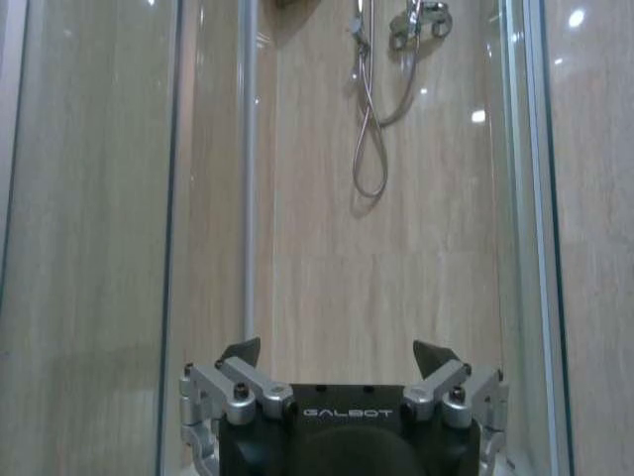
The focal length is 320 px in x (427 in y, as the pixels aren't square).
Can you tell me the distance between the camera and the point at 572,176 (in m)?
0.958

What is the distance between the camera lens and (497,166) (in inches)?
40.56

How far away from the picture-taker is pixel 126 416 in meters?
0.678

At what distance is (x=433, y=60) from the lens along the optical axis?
1.155 meters

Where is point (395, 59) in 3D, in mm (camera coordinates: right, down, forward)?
(269, -509, 1206)

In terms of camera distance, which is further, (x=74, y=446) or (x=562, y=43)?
(x=562, y=43)

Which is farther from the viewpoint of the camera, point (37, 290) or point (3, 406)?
point (37, 290)

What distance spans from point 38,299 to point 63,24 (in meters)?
0.400

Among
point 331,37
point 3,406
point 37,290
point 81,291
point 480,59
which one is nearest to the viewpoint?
point 3,406

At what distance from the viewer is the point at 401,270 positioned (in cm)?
111.0

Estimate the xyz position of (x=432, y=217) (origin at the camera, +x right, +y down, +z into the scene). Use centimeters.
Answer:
(36.8, -6.0, 109.5)

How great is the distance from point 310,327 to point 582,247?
34.20 inches

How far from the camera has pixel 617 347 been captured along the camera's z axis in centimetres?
87.8

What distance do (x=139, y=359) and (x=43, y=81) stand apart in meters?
0.439

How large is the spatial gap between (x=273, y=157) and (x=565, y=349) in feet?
3.500

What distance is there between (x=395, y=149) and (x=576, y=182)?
543mm

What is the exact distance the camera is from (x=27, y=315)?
55.5 centimetres

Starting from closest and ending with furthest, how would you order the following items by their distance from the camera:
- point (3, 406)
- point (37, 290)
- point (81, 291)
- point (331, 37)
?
point (3, 406) → point (37, 290) → point (81, 291) → point (331, 37)

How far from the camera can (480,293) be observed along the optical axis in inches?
39.93

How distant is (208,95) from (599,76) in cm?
117.8

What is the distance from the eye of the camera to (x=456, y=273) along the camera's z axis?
104.7cm

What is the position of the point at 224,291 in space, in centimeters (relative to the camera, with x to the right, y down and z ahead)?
(-31.4, 11.8, 102.4)

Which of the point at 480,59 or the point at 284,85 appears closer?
the point at 480,59
